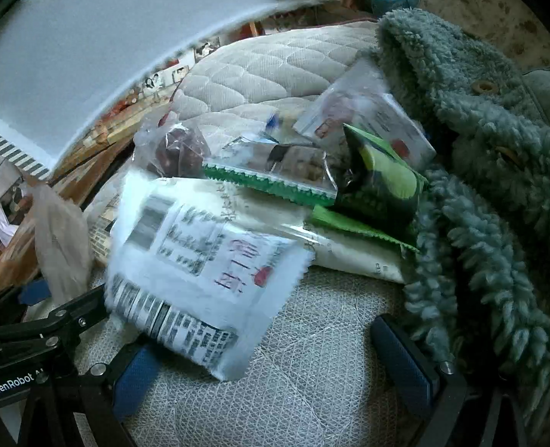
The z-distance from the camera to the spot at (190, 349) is 71 millimeters.
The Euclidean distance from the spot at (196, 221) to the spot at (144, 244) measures 21 millimeters.
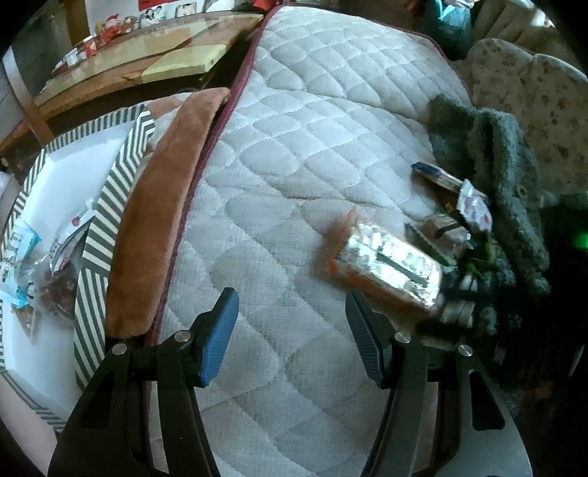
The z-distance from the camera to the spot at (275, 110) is 294 millimeters.
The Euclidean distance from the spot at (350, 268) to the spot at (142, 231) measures 178 millimeters.
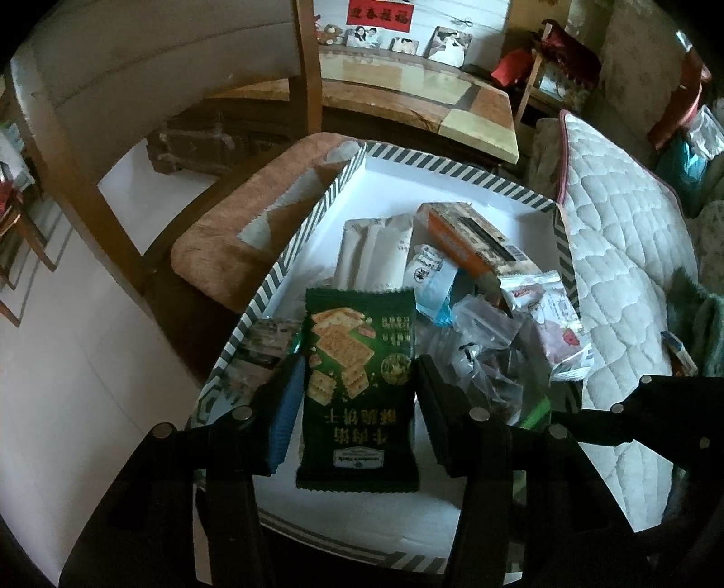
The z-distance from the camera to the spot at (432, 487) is 136 millimeters.
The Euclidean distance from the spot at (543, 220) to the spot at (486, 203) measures 69 millimeters.
